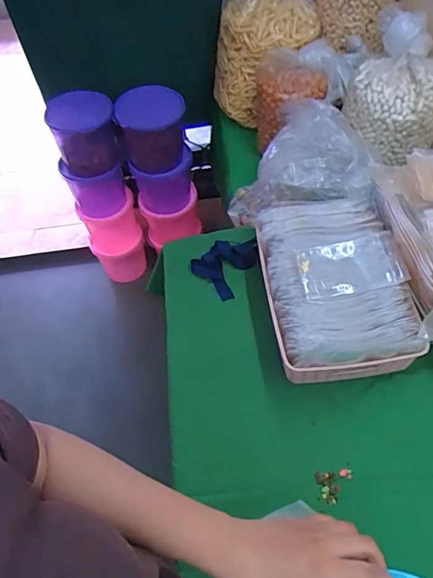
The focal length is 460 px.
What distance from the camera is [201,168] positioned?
1.805m

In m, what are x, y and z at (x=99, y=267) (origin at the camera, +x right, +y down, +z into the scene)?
(-0.468, -0.086, 1.864)

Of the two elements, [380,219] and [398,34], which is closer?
[380,219]

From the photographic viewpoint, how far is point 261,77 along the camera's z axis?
123.0cm

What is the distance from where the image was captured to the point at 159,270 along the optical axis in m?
0.988

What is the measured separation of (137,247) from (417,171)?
113.5 centimetres

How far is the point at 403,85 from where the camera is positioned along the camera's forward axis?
40.77 inches

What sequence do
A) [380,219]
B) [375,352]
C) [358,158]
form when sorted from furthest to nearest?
[358,158]
[380,219]
[375,352]

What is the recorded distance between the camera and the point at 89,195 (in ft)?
5.126

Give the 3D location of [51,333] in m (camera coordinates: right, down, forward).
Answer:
(-0.636, 0.170, 1.785)

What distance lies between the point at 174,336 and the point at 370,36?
97.4 centimetres

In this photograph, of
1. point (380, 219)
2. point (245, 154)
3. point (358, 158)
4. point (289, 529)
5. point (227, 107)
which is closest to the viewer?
point (289, 529)

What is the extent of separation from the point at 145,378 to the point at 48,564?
1.318 metres

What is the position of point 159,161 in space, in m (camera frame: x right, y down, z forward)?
(-0.177, -0.395, 1.435)

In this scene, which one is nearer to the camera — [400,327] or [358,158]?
[400,327]

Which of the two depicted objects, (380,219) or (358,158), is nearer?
(380,219)

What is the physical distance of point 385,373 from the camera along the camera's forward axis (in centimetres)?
76.8

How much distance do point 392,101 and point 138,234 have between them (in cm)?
95.6

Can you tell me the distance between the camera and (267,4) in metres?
1.271

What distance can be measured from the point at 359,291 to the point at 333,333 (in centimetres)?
9.0

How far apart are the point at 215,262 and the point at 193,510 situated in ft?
1.871

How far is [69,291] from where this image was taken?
1.849m

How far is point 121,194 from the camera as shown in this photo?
152.4cm
